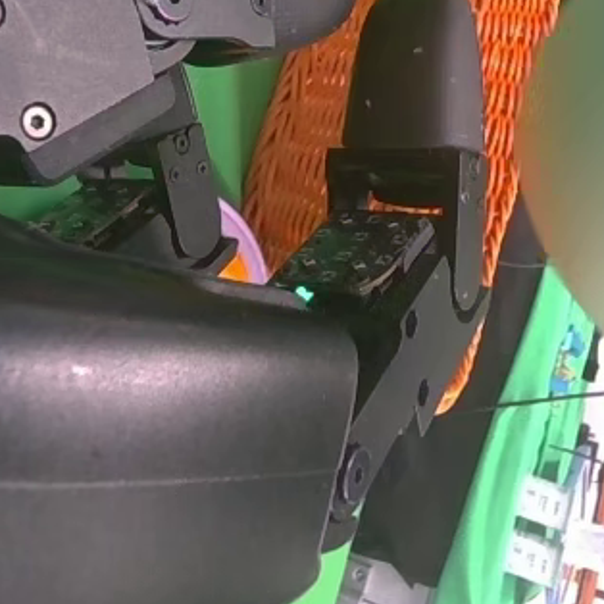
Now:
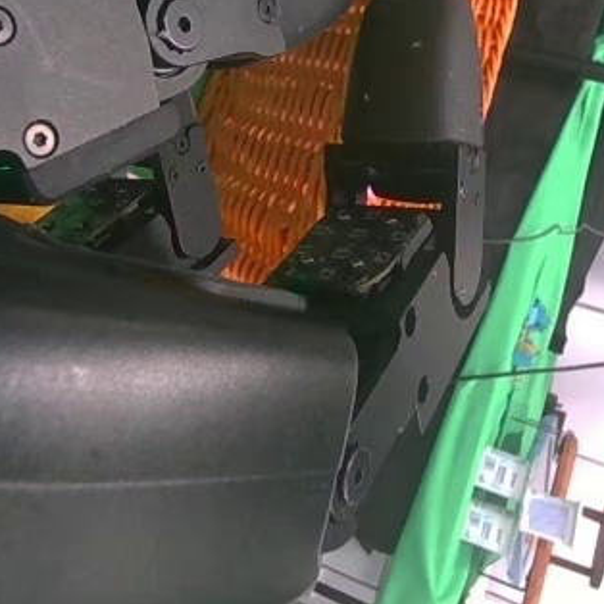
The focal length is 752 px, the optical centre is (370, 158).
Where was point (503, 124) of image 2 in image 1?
hidden
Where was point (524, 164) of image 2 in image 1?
hidden
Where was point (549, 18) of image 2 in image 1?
hidden
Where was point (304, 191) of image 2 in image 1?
hidden
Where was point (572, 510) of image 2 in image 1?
out of view
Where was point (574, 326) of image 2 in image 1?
out of view
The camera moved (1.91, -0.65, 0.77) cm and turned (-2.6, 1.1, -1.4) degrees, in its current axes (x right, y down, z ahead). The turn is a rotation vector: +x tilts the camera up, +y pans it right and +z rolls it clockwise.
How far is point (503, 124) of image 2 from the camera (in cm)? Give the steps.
Same point in image 1: hidden, so can't triangulate
Depth by eye ≈ 92.1 cm
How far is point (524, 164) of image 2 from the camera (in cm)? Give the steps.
Same point in image 1: hidden, so can't triangulate
Depth by eye ≈ 90.6 cm
